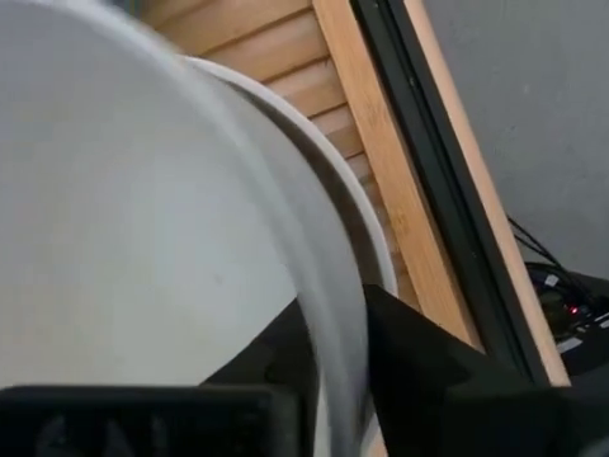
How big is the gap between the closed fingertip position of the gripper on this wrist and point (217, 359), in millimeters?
58

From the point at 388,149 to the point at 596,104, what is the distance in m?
1.019

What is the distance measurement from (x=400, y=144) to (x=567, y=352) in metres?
0.471

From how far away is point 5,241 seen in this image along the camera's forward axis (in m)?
0.140

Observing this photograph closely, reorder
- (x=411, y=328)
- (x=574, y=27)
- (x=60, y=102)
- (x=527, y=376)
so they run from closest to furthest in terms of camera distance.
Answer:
(x=411, y=328) < (x=60, y=102) < (x=527, y=376) < (x=574, y=27)

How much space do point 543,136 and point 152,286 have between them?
1052 mm

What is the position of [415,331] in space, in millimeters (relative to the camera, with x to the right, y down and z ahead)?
(21, 19, 76)

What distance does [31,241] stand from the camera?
143 mm

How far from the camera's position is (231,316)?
0.142m

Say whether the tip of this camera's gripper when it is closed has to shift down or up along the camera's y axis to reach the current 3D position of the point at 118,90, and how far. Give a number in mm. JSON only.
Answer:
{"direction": "up", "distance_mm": 60}

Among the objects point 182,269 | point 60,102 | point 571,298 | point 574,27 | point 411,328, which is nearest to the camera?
point 411,328

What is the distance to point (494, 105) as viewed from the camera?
0.981 m

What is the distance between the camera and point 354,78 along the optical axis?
0.198 meters

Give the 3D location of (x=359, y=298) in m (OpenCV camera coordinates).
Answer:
(0.013, 0.017, 0.096)

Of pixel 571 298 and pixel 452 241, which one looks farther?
pixel 571 298

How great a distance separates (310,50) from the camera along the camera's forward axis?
0.210 metres

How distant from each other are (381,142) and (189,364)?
0.421 ft

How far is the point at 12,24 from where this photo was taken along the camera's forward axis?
0.347 ft

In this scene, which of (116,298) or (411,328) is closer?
(411,328)

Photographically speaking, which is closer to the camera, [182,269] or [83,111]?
[83,111]

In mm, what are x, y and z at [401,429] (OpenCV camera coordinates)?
(18, 37, 75)

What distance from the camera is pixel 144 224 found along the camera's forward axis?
14.6 centimetres

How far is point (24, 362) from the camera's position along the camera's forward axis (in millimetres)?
141

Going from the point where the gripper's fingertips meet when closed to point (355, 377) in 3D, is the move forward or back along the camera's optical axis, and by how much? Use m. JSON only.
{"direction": "back", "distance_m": 0.030}

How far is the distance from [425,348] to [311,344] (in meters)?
0.019

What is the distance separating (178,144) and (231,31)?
0.389 ft

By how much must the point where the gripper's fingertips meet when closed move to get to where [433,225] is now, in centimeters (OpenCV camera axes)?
(5.3, -2.1, 8.8)
